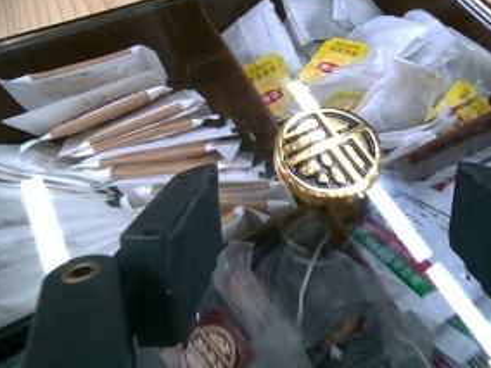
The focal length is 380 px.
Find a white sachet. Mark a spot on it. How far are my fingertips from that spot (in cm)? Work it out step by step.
Where the fingertips would meet: pixel (333, 182), depth ≈ 11.2 cm
White sachet: pixel (38, 88), depth ≈ 16.6 cm
Ahead = object depth − fingertip depth = 16.6 − 11.2 = 5.4 cm
Right of the fingertips ≈ -12.7 cm
Down from the fingertips ≈ -3.8 cm
Total distance = √(ahead² + right² + down²) = √(5.4² + (-12.7)² + (-3.8)²) = 14.3 cm
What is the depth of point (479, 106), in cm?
19.5
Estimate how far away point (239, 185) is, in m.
0.140
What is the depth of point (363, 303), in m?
0.117
